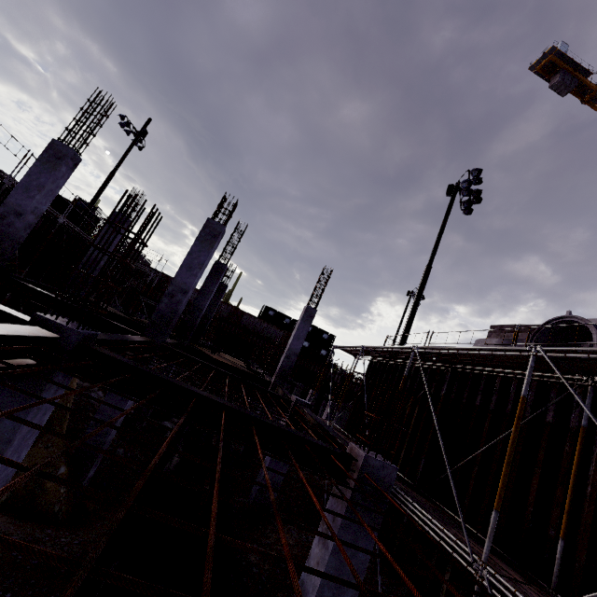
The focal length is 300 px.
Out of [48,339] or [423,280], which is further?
[423,280]

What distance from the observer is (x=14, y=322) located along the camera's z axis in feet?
13.3

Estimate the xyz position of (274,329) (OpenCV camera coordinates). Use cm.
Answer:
(-333, 437, 4175)

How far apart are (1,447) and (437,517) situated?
8.15m

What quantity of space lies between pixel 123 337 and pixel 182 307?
9.17ft

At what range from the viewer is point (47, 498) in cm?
699

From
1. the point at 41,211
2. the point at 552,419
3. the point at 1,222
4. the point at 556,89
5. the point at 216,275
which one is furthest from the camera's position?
the point at 556,89

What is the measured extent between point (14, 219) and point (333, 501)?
10783 mm

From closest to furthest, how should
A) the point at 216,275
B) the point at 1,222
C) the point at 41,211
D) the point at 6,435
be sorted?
the point at 6,435 → the point at 1,222 → the point at 41,211 → the point at 216,275

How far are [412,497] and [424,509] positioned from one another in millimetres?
723

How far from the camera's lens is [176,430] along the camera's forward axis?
2.79m

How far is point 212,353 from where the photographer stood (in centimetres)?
1448

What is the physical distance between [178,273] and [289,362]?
24.0 feet

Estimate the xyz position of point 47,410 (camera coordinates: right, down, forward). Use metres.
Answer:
(-3.46, 1.55, 4.11)

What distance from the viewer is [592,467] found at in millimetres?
5586

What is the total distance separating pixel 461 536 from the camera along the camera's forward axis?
6102 millimetres

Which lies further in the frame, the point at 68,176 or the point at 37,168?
the point at 68,176

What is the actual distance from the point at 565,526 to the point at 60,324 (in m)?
8.97

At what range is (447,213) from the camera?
17266mm

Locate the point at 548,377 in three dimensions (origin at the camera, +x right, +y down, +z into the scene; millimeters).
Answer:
(5985, 1891, 7160)

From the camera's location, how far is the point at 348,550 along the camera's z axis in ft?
14.1

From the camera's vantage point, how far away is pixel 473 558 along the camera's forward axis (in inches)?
203

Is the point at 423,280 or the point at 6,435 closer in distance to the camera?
the point at 6,435
